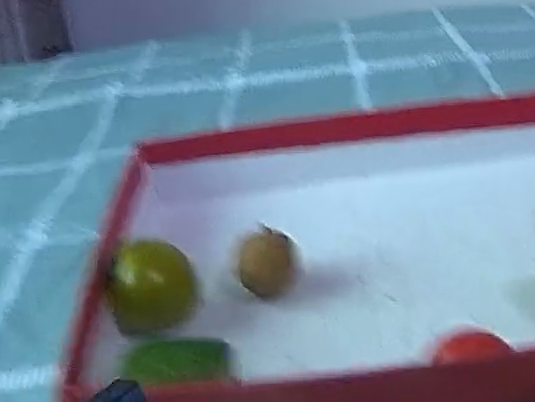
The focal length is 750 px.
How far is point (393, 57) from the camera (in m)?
0.57
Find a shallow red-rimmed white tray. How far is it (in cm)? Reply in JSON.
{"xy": [424, 219], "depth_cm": 34.0}
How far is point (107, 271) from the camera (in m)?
0.28
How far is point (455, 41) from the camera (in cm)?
60.5
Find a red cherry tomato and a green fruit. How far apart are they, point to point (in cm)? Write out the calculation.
Red cherry tomato: at (469, 345), depth ≈ 22.6 cm
Green fruit: at (153, 291), depth ≈ 26.3 cm
Difference across the image ≈ 11.0 cm
Depth difference = 26.3 − 22.6 = 3.7 cm
Straight-line distance = √(difference across the image² + depth difference²) = √(11.0² + 3.7²) = 11.6 cm
